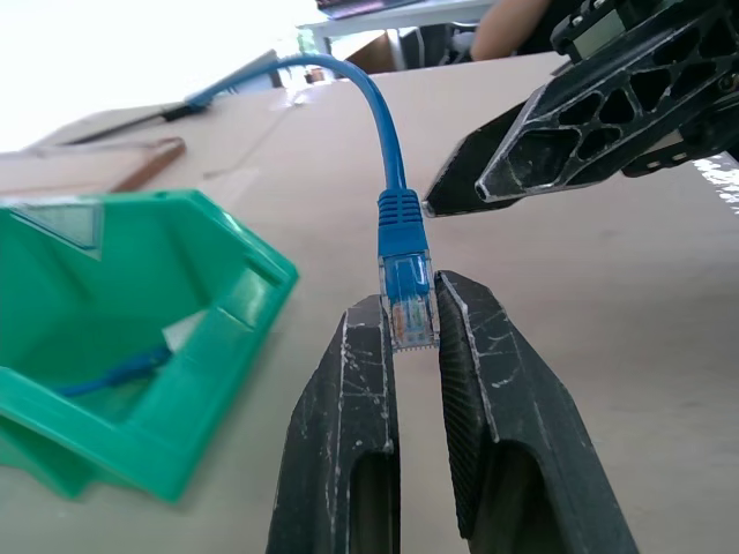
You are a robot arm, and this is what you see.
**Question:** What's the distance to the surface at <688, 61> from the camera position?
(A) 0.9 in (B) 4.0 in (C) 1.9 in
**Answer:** B

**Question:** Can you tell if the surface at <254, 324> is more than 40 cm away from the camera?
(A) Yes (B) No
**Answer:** B

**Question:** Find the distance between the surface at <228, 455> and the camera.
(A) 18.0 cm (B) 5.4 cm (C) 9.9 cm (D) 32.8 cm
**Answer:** A

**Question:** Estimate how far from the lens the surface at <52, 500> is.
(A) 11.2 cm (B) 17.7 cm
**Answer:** B

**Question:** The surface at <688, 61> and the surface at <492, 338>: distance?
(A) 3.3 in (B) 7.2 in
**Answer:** A

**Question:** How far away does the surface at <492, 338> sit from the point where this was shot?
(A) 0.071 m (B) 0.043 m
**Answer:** A

